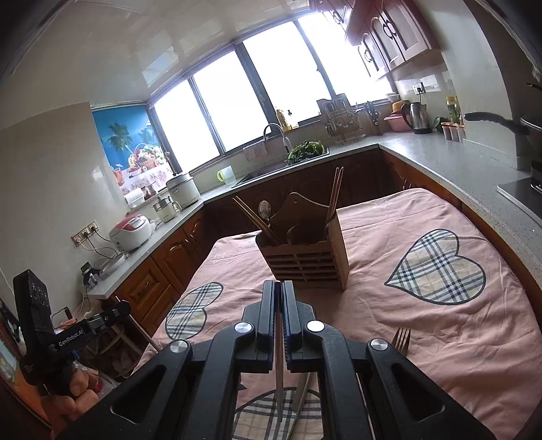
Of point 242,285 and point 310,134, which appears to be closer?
point 242,285

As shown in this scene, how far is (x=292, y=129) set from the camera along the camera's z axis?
5.693ft

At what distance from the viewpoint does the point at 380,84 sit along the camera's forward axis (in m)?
1.45

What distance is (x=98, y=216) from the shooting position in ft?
3.89

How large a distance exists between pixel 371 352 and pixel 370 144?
56.20 inches

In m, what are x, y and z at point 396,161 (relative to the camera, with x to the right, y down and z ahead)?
(0.635, -0.370, 0.916)

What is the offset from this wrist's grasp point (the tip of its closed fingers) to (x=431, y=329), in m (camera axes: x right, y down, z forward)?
(0.223, 0.104, 0.083)

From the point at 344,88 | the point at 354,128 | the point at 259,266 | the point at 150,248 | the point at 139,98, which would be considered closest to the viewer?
the point at 259,266

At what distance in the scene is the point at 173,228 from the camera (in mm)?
1309

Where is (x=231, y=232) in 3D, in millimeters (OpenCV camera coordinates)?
(-379, 1, 1762)

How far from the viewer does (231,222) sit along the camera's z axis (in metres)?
1.71

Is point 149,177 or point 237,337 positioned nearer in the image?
point 237,337

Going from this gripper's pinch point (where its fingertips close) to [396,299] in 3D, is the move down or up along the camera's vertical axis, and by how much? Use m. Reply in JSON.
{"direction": "down", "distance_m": 0.076}

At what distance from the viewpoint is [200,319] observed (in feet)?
1.44

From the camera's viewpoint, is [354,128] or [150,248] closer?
[150,248]

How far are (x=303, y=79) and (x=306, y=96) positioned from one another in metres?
0.20

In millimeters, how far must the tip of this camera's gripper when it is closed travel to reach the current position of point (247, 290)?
370

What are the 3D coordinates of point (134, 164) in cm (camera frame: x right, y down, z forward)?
(-149.0, -71.4, 175.2)

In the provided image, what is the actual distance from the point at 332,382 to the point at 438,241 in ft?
1.43

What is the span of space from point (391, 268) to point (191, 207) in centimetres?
163.8

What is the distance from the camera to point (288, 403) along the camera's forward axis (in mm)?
216

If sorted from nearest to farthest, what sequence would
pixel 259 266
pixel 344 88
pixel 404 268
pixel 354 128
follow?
1. pixel 404 268
2. pixel 259 266
3. pixel 354 128
4. pixel 344 88

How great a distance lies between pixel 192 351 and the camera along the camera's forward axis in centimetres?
6.2

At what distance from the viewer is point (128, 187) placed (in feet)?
5.43

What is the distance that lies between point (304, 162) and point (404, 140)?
0.70 metres

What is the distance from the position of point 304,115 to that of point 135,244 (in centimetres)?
185.8

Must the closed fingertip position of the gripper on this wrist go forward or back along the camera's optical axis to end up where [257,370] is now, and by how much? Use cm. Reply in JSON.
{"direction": "back", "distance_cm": 6.3}
